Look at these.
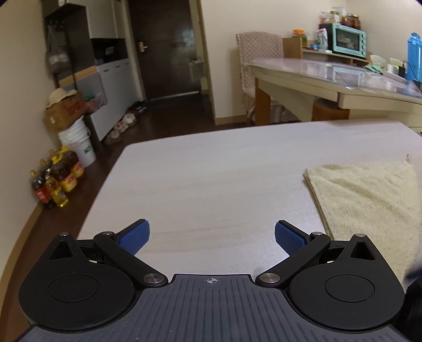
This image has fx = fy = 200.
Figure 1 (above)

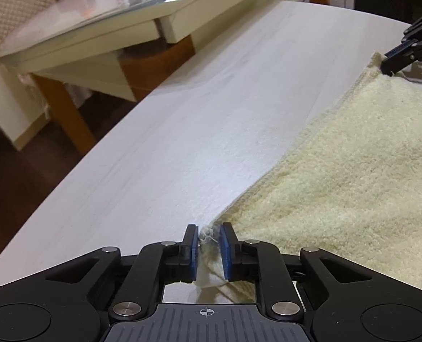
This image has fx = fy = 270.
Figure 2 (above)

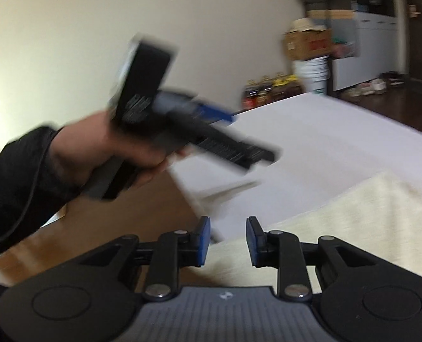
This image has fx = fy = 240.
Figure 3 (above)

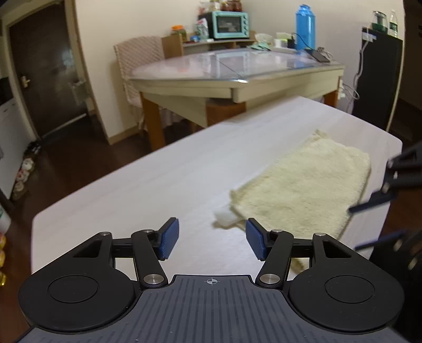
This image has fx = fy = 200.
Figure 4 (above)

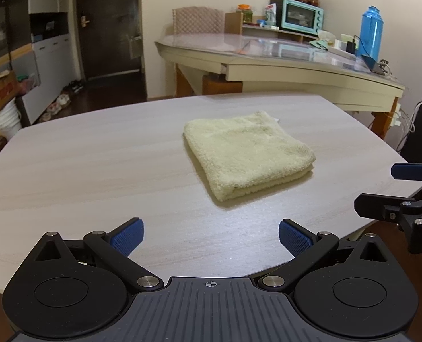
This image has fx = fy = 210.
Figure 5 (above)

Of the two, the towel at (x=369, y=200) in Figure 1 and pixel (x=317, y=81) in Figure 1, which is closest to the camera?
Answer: the towel at (x=369, y=200) in Figure 1
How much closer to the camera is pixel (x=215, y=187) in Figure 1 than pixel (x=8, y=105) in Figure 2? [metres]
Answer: 1.04 m
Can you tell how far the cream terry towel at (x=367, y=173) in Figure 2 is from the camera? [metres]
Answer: 0.17 m
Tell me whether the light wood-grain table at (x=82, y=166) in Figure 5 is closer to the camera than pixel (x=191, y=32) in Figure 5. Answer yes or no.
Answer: yes
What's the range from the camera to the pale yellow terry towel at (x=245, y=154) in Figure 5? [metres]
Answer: 0.26 m
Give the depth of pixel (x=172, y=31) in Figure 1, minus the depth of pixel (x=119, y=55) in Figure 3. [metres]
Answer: 1.16 m
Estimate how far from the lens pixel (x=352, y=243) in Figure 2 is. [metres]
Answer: 0.14 m
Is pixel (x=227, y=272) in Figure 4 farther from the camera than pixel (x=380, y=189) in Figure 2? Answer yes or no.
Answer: yes
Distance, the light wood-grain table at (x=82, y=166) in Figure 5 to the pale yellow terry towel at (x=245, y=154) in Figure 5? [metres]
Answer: 0.22 m
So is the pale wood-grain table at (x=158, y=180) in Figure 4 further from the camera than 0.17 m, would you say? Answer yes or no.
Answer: yes
